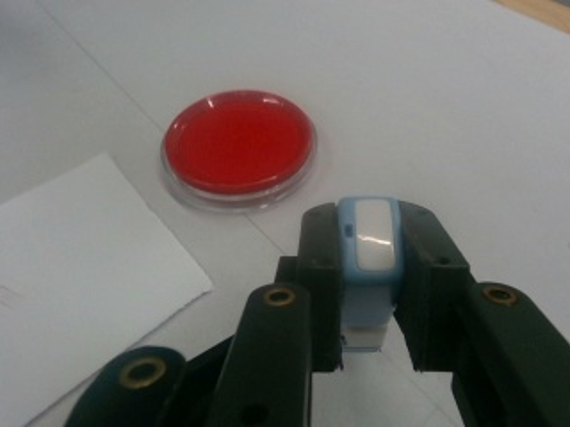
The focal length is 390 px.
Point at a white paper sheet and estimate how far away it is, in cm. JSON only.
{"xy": [75, 271], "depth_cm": 16.6}
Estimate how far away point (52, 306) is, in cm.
15.6
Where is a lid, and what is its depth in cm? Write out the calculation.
Location: (237, 152)
Edge pixels: (162, 150), (314, 150)
Size in the image = 314 - 162 = 152 px
Actual size ≈ 7.6 cm
Depth = focal length * actual size / size in the image = 390 * 7.6 / 152 = 19.5 cm
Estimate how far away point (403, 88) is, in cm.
25.5
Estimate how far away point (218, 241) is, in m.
0.18
